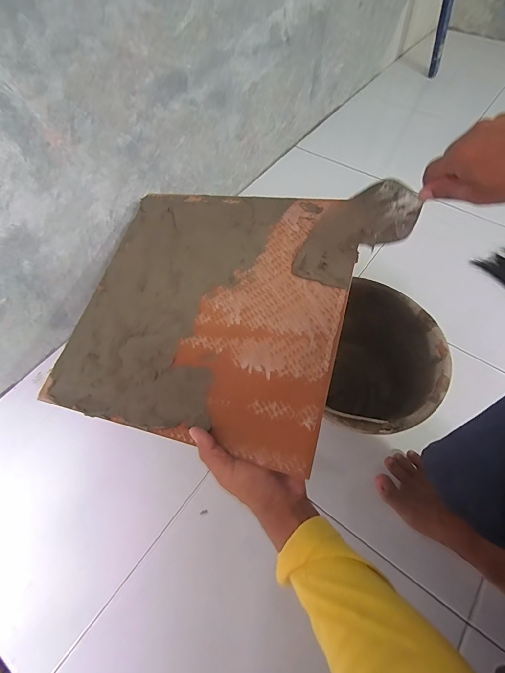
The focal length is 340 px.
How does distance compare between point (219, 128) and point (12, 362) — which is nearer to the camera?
point (12, 362)

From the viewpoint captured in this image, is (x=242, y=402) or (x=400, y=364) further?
(x=400, y=364)

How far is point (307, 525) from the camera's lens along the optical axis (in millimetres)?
361

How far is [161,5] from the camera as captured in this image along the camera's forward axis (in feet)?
1.704

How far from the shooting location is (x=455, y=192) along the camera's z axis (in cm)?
37.8

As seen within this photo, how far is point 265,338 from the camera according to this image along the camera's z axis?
1.460 feet

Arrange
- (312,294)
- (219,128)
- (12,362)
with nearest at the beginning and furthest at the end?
1. (312,294)
2. (12,362)
3. (219,128)

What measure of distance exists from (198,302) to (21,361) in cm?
38.7

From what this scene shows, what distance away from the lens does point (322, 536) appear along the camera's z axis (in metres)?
0.353

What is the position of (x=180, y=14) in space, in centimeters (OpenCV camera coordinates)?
(-11.5, -51.7, 55.2)

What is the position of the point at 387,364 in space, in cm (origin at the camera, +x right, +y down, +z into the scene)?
(22.9, 4.7, 58.2)

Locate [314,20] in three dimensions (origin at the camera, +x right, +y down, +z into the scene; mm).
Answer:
(148, -757, 822)

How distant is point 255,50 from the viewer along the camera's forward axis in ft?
2.371

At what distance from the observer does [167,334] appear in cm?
48.0

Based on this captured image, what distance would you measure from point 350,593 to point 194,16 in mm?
825

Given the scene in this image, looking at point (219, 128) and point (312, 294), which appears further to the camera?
point (219, 128)

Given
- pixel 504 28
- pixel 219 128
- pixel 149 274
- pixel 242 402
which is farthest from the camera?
pixel 504 28

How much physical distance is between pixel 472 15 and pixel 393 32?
1.600 feet

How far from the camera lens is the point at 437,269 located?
790mm

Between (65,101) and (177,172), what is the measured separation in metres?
0.257

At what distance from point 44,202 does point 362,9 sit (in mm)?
1041

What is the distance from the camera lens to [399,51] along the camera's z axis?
51.50 inches

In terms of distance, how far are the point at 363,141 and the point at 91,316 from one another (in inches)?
50.36
